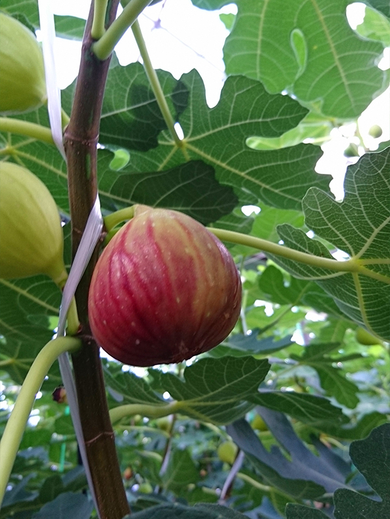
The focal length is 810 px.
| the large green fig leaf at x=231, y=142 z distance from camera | 43.3cm |
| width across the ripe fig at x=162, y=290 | 5.6cm |
